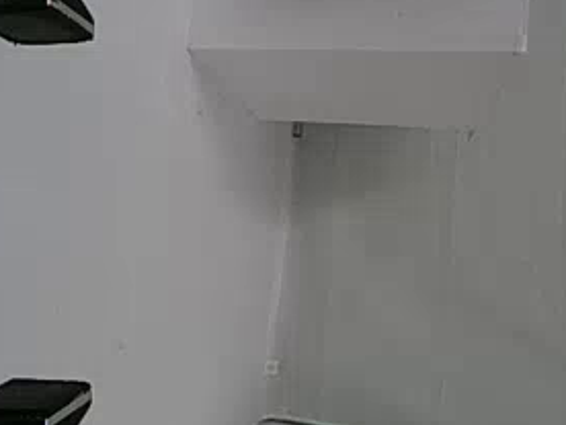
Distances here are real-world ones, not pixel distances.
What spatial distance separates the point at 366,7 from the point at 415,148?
0.558 metres

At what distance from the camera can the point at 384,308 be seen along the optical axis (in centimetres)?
99.4

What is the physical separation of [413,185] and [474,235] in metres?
0.175

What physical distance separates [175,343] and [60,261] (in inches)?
9.97

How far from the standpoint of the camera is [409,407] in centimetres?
96.1

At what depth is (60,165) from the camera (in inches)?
15.12

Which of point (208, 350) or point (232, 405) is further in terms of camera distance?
point (232, 405)

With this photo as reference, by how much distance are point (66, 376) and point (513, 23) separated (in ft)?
1.881

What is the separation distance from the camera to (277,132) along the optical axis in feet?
3.105

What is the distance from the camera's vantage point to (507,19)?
0.465 m

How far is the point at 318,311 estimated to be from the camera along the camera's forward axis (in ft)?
3.370

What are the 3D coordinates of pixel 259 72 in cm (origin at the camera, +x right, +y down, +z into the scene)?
(-3.1, -19.0, 60.5)

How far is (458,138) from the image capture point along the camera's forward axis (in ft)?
3.266

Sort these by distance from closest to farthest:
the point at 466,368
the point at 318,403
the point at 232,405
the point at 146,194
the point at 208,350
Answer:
the point at 146,194 < the point at 208,350 < the point at 232,405 < the point at 466,368 < the point at 318,403

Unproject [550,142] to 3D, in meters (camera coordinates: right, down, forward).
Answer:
(0.599, -0.156, 0.949)

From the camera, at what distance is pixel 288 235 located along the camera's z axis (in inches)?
41.82

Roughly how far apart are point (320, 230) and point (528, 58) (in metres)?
0.624

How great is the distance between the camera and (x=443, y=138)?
100.3cm

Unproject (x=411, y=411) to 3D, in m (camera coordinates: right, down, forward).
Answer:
(0.284, 0.440, 0.960)

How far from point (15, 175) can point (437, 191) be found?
33.63 inches

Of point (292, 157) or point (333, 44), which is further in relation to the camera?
point (292, 157)

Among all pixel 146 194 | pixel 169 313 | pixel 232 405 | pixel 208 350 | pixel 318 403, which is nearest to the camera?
pixel 146 194
